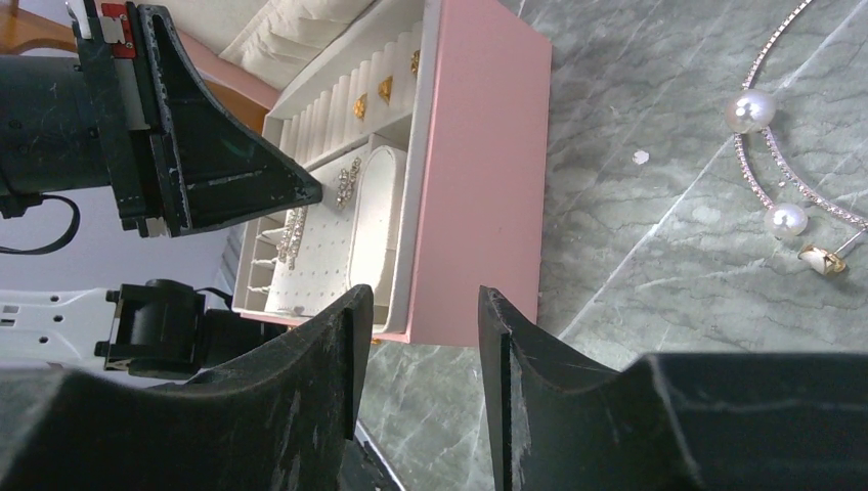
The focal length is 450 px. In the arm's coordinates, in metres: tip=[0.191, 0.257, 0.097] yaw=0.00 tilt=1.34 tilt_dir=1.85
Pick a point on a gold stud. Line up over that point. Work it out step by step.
Gold stud: pixel (384, 89)
Where the gripper would land: (579, 327)
Offset right in the image ≈ -0.058 m
Offset up in the image ≈ 0.129 m
Image right, in the arm's axes = (cos(yaw), sin(yaw)) = (cos(0.00), sin(0.00)) = (1.000, 0.000)
Image up, in the arm's axes = (-sin(yaw), cos(yaw)) = (0.000, 1.000)
Move = offset right × image right + offset up × image up = -0.058 × (1.000, 0.000) + 0.129 × (0.000, 1.000) = (-0.058, 0.129) m
Target = tip + move = (0.191, 0.257) + (-0.058, 0.129) = (0.133, 0.386) m
Distance to move = √((-0.058)² + 0.129²) = 0.141 m
Lined up before moving (within 0.02 m)? 0.141 ≥ 0.02, so no
